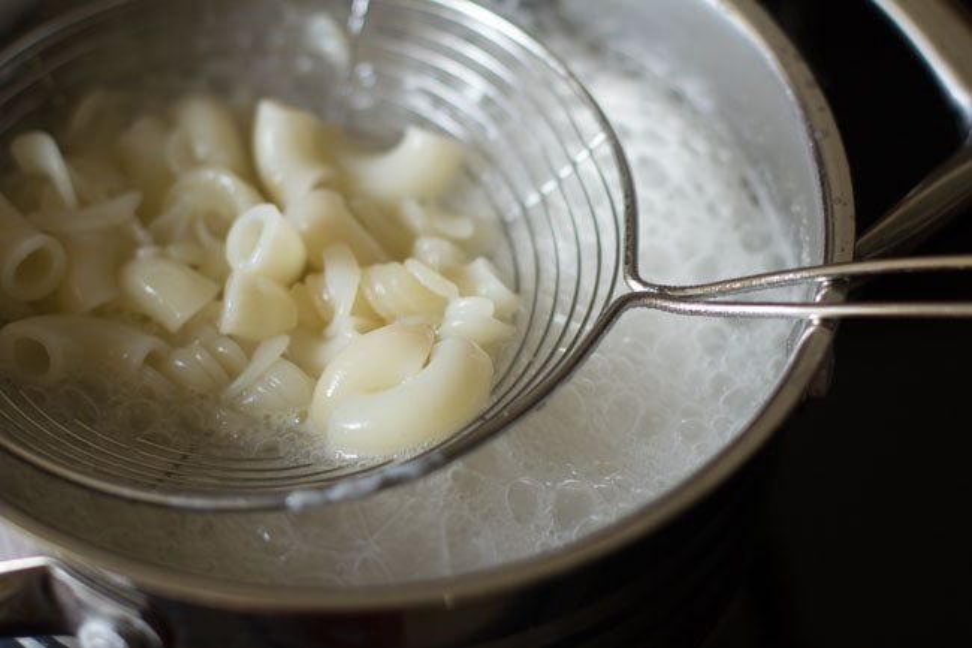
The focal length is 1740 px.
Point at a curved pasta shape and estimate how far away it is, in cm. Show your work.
Pixel: (414, 404)
Edges: (331, 446), (492, 365)
Size in the image = sqrt((492 - 331)^2 + (446 - 365)^2) = 180 px
Real size: about 3.6 cm
Depth = focal length * real size / size in the image = 1740 * 3.6 / 180 = 34.8 cm
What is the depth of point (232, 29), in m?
0.440
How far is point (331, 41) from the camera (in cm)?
43.8
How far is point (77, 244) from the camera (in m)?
0.377
